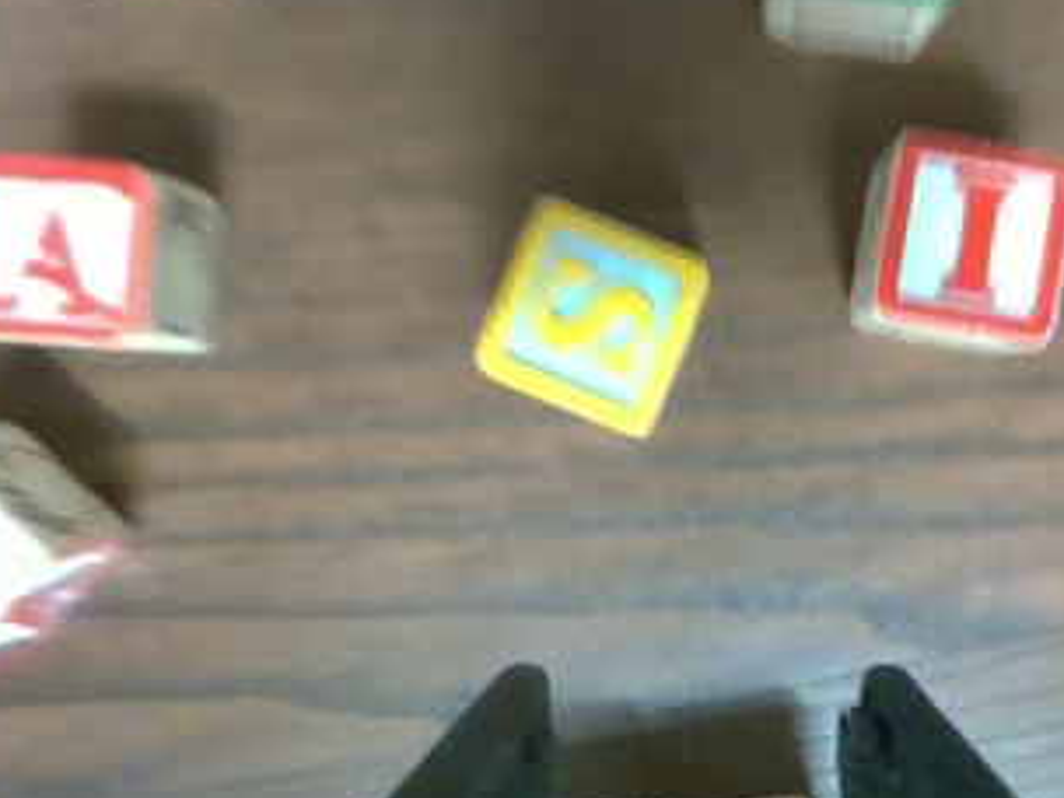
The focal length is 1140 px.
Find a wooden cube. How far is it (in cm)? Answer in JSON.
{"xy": [89, 264], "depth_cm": 18.1}
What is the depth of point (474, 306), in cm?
21.2
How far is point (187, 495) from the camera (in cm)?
21.0
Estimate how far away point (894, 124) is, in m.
0.214
